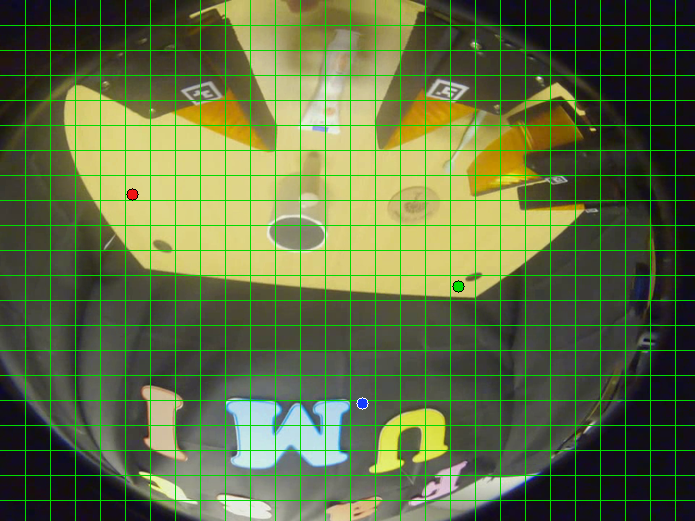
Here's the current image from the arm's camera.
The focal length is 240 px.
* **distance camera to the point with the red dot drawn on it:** 26 centimetres.
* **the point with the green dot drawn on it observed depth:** 68 centimetres.
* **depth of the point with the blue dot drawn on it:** 56 centimetres.
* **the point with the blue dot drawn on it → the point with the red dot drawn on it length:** 80 centimetres.
